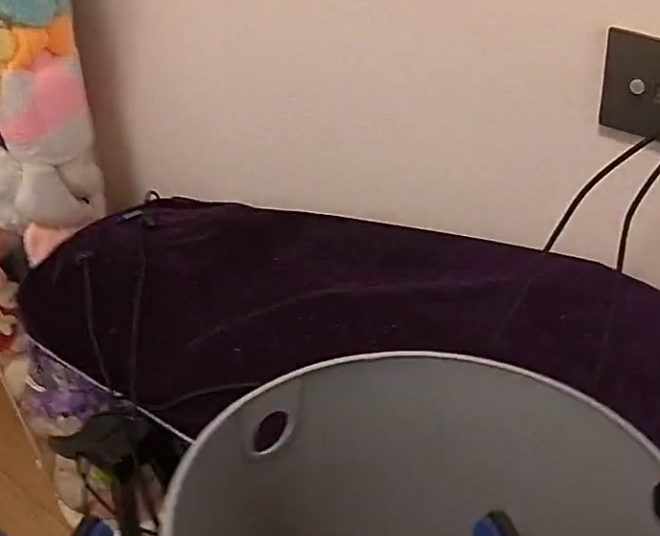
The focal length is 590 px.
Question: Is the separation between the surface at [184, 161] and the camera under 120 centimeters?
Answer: yes

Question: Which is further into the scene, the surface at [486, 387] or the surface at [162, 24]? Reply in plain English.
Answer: Of the surface at [486, 387] and the surface at [162, 24], the more remote from the camera is the surface at [162, 24].

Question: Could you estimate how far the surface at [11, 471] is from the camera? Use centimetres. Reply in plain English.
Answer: The surface at [11, 471] sits 111.6 centimeters from the camera.

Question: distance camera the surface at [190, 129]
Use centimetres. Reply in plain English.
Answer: From the viewpoint of this photo, the surface at [190, 129] is 72.2 centimeters away.

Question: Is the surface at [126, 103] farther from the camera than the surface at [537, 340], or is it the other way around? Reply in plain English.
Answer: From the camera's viewpoint, the farther of the surface at [126, 103] and the surface at [537, 340] is the surface at [126, 103].

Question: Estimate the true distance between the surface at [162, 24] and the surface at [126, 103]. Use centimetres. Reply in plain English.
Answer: distance from the surface at [162, 24] to the surface at [126, 103] is roughly 14.3 centimeters

